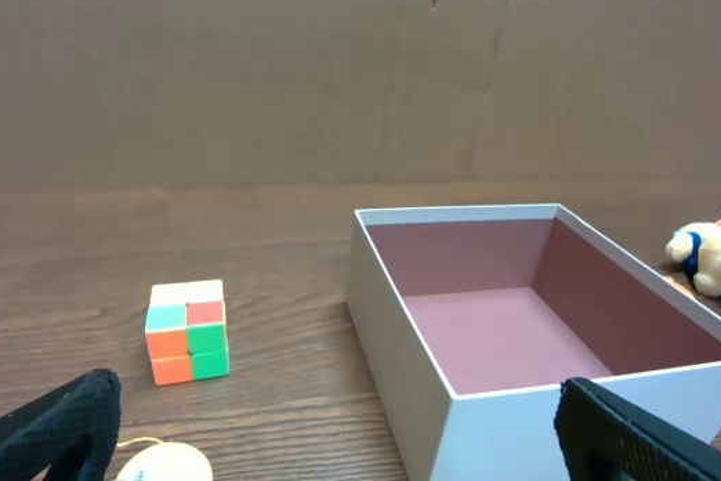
<question>Would a 1 inch slot accommodate the cube near column 184, row 331 widthwise?</question>
<answer>No</answer>
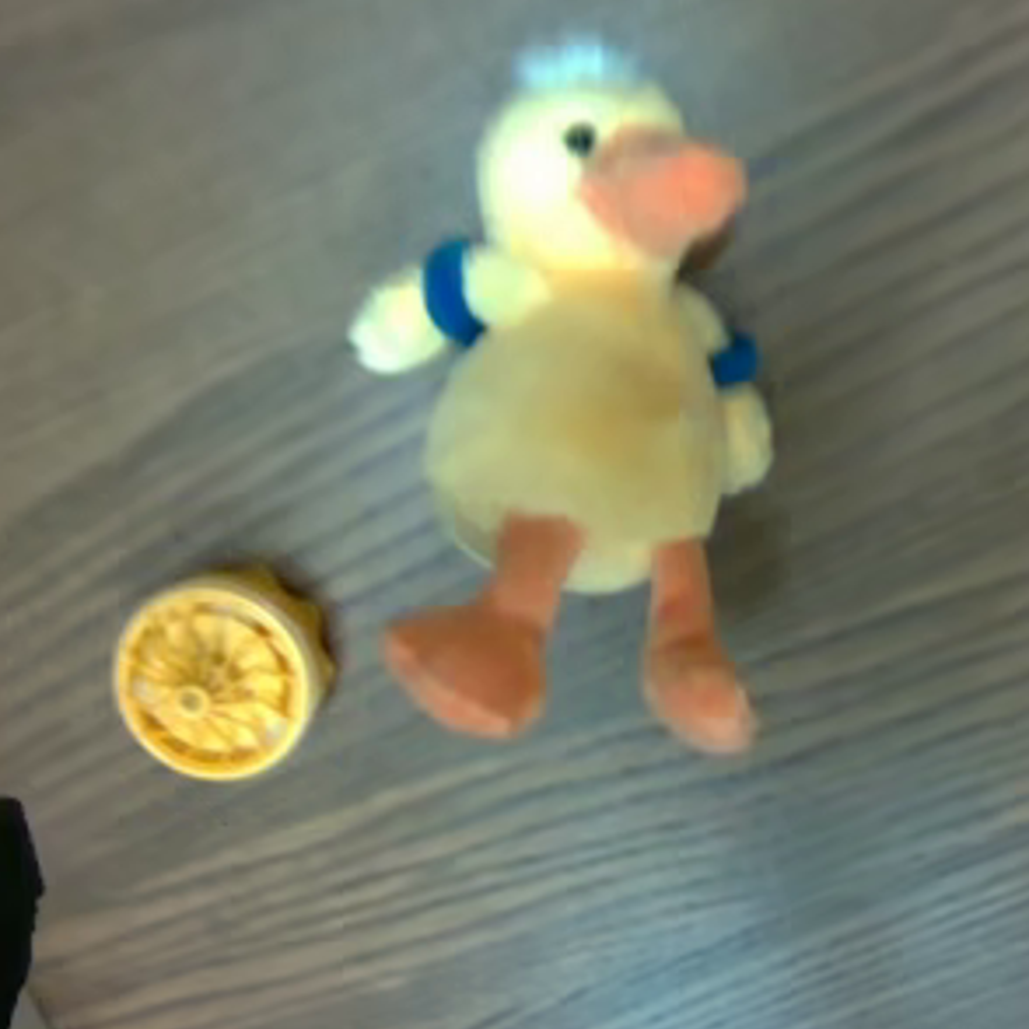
<question>Would a 0.87 inches slot accommodate the yellow ribbed round toy widthwise?</question>
<answer>No</answer>
